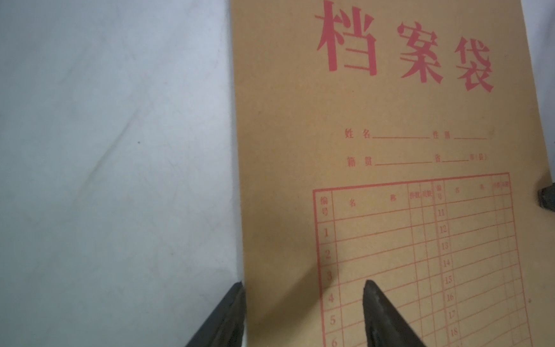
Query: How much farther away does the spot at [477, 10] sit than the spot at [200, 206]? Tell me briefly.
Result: Around 2.0 inches deeper.
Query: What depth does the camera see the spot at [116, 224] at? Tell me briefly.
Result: 3.4 inches from the camera.
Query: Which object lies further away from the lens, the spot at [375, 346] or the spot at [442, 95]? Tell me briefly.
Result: It's the spot at [442, 95].
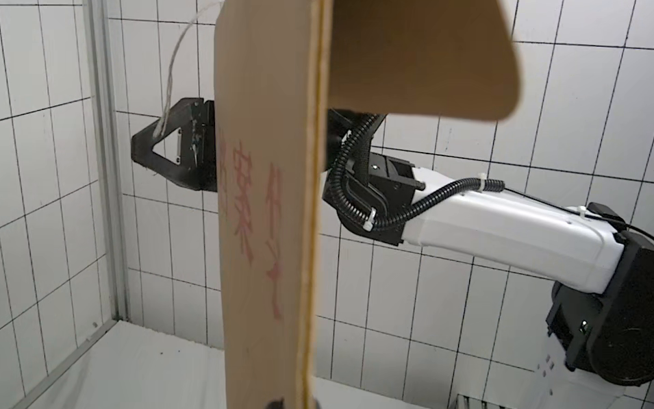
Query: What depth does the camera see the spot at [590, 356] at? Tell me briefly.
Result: 17.7 inches from the camera.
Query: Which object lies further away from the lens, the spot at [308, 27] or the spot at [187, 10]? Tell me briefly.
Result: It's the spot at [187, 10].
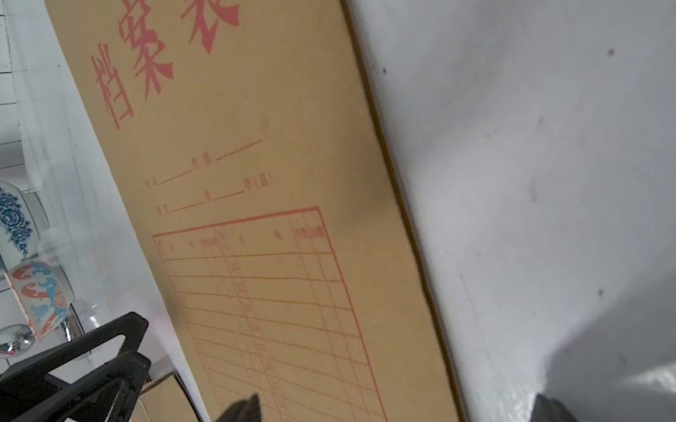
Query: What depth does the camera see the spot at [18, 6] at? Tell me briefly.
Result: 13.4 inches from the camera.
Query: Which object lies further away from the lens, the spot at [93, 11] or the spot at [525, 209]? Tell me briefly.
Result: It's the spot at [93, 11].
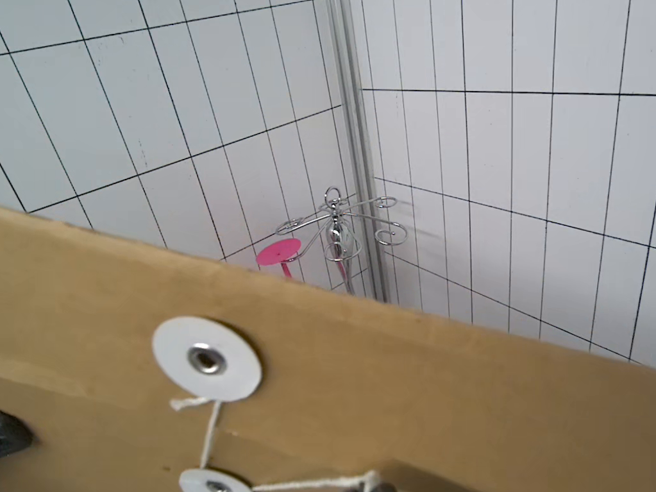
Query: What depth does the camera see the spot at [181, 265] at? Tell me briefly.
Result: 3.5 inches from the camera.
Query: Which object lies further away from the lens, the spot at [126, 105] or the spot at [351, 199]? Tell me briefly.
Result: It's the spot at [351, 199].
